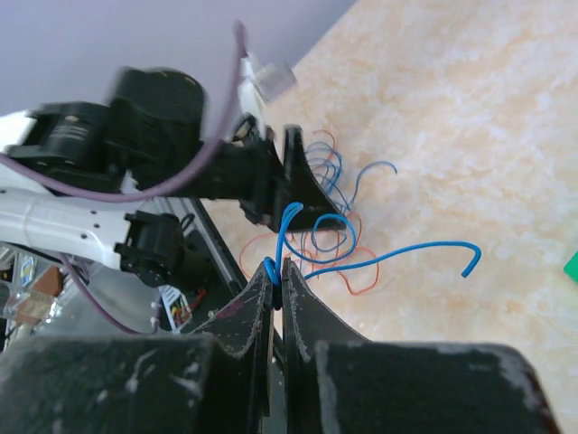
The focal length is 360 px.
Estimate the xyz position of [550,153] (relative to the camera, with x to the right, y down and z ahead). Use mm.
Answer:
(274, -70, 366)

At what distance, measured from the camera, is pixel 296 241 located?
1.642 ft

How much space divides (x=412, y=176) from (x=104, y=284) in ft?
2.070

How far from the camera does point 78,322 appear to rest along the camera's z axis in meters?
0.708

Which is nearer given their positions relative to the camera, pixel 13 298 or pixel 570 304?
pixel 570 304

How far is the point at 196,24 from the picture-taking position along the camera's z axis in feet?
2.121

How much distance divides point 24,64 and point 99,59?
0.363 ft

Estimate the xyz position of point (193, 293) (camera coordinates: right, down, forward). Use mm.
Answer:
(-147, 113, 545)

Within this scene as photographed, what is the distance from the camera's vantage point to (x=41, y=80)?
0.586 meters

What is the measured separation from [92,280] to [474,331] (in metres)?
0.732

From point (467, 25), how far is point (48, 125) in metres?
0.553

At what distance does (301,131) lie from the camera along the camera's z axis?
1.063ft

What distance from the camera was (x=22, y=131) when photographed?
30.1cm

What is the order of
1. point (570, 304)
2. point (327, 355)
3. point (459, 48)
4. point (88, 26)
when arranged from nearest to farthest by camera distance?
point (327, 355) → point (570, 304) → point (459, 48) → point (88, 26)

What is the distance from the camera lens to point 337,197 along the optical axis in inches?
19.60

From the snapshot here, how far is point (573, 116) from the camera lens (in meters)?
0.371

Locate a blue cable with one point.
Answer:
[405, 250]

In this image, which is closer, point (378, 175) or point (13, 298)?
point (378, 175)
